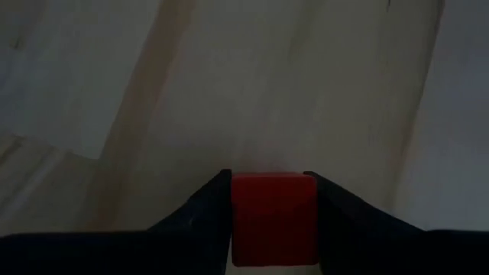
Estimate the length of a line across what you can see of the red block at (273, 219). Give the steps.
Physical size ≈ 2.9 cm
Endpoints: (233, 220), (316, 218)
Apparent size = √((316 - 233)² + (220 - 218)²) = 83 px
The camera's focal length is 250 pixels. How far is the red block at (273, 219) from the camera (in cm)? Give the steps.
Depth = focal length · physical size / apparent size = 250 · 2.9 / 83 = 8.7 cm
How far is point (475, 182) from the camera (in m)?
0.13
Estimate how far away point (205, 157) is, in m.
0.12
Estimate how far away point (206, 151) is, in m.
0.12
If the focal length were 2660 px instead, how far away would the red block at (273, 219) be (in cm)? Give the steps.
Depth = focal length · physical size / apparent size = 2660 · 2.9 / 83 = 92.9 cm
